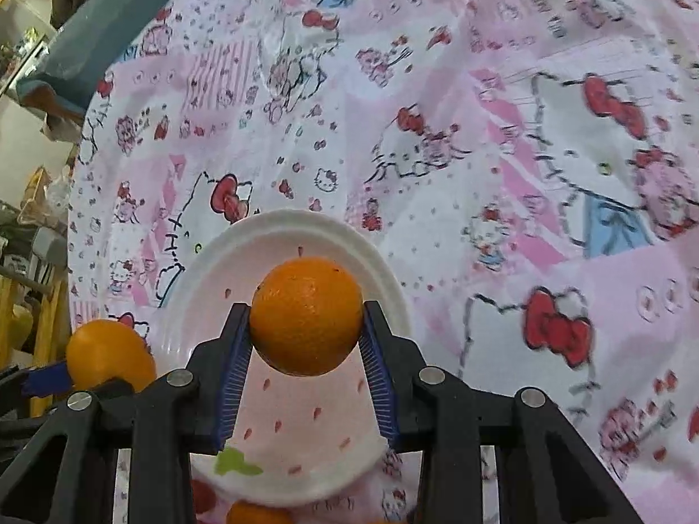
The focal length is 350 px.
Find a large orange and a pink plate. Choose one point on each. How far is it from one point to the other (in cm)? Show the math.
Large orange: at (308, 303), depth ≈ 10.2 cm
Pink plate: at (305, 437), depth ≈ 19.3 cm
Difference in the image plane ≈ 11.3 cm
Depth difference = 19.3 - 10.2 = 9.1 cm
Total distance = sqrt(difference in the image plane^2 + depth difference^2) = sqrt(11.3^2 + 9.1^2) = 14.5 cm
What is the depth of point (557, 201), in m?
0.162
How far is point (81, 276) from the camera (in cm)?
37.7
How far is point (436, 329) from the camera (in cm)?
17.8
